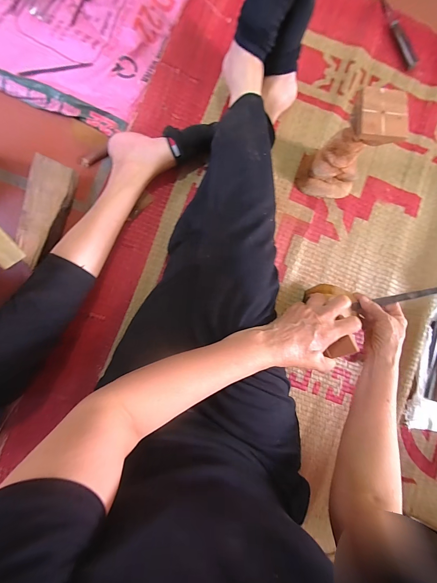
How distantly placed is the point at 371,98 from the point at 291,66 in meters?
0.17

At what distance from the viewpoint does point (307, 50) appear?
0.57 metres

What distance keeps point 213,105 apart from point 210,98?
13 millimetres

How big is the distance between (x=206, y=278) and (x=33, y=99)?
48.6 cm

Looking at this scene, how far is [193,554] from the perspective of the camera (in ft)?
0.60

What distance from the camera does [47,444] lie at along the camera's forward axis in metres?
0.23

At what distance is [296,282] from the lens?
1.841 ft

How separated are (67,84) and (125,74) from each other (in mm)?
111

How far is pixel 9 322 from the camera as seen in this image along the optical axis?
1.217ft

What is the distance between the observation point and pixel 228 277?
0.36 metres

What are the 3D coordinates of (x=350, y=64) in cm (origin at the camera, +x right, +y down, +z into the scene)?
(28.3, -48.5, 56.6)

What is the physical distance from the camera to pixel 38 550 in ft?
0.47

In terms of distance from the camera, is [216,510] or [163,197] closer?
[216,510]

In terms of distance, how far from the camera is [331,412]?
554mm

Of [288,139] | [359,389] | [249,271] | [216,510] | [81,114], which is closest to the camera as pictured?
[216,510]

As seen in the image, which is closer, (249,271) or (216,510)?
(216,510)

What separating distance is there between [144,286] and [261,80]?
1.376ft

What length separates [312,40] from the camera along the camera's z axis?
569 mm

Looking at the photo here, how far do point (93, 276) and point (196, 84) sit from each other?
0.43 metres

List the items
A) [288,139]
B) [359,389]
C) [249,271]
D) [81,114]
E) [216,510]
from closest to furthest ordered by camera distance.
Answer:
[216,510]
[249,271]
[359,389]
[81,114]
[288,139]

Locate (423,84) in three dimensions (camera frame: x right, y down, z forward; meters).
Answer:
(0.449, -0.453, 0.580)

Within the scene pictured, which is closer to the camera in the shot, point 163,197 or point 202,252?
point 202,252

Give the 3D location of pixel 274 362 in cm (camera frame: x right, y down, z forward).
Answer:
(7.2, 9.2, 33.9)
